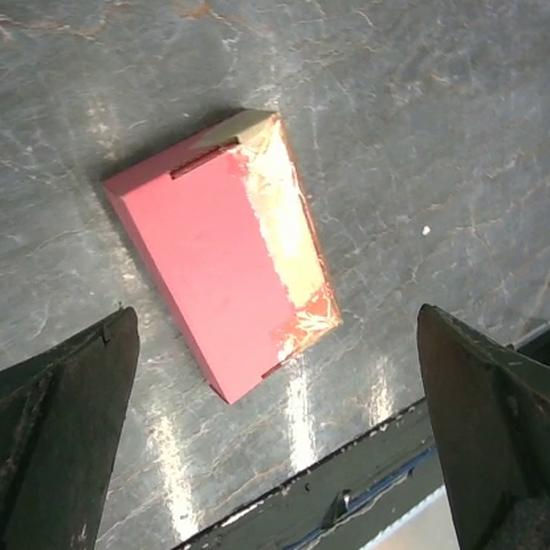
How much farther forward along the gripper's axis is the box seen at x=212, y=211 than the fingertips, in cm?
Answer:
8.1
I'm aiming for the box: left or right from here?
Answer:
left
